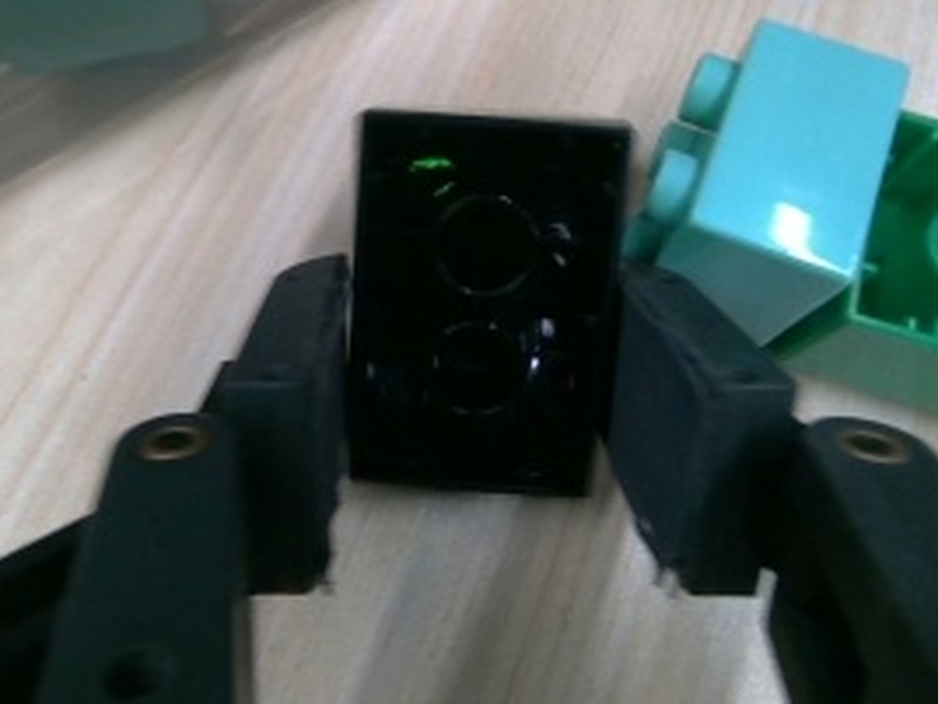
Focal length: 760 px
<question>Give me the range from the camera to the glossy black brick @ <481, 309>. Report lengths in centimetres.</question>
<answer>The camera is 8.6 cm from the glossy black brick @ <481, 309>.</answer>
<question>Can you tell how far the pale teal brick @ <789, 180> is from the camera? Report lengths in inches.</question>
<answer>The depth is 3.5 in.</answer>
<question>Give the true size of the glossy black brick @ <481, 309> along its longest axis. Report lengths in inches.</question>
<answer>around 1.7 in</answer>
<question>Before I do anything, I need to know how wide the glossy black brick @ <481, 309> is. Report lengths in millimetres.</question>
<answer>Somewhere near 29 mm.</answer>
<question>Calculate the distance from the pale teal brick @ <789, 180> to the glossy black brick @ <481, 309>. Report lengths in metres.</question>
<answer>roughly 0.039 m</answer>
